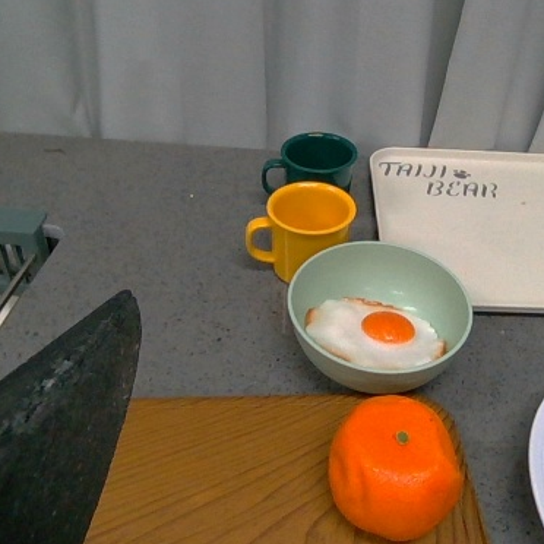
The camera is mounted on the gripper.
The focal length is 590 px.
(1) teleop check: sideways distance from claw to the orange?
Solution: right: 2.7 centimetres
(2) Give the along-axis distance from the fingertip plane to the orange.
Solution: 11.4 centimetres
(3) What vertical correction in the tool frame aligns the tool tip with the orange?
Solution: down: 20.7 centimetres
